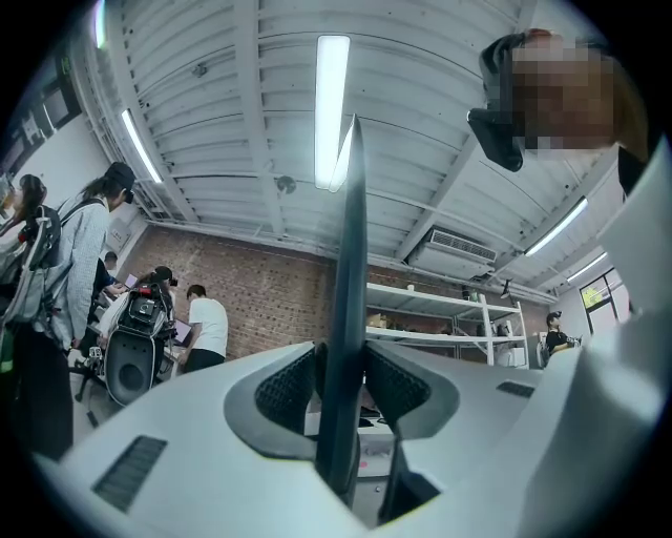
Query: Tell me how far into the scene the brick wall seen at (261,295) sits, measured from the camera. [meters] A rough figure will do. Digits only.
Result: 2.0
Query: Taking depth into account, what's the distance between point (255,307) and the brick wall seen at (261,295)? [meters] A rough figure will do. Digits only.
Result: 0.2
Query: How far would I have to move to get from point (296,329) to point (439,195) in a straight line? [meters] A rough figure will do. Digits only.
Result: 2.3
